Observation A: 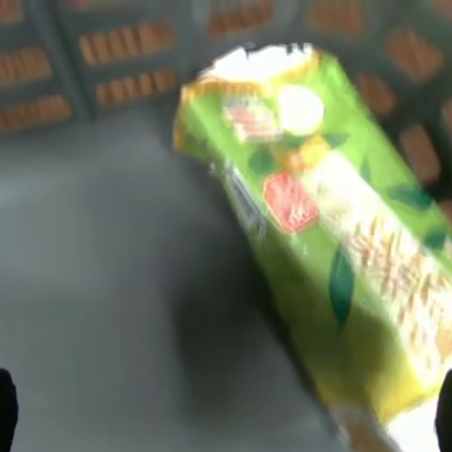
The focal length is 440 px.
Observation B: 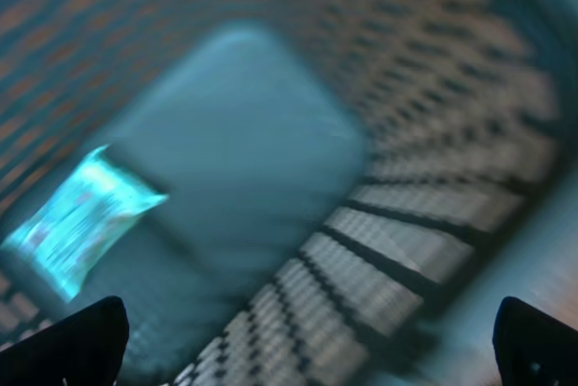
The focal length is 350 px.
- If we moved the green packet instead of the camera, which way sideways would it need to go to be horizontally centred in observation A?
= left
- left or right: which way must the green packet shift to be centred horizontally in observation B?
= right
